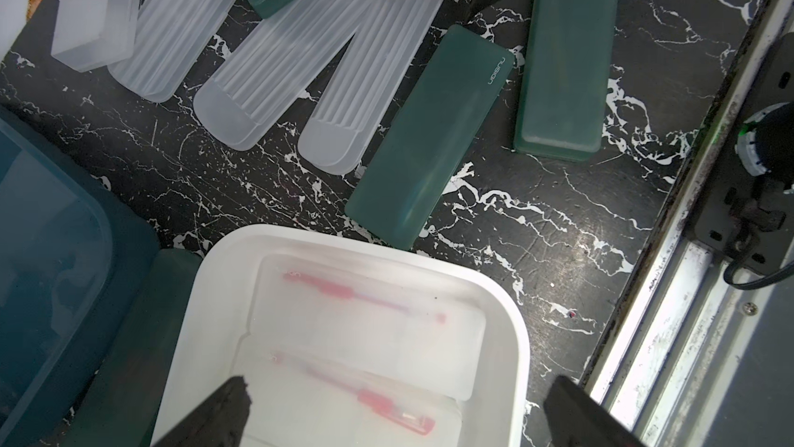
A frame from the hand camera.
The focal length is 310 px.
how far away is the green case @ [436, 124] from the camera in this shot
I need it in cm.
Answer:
approximately 28.0 centimetres
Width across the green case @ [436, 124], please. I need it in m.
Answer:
approximately 0.070 metres
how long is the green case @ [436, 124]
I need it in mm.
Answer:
approximately 193 millimetres
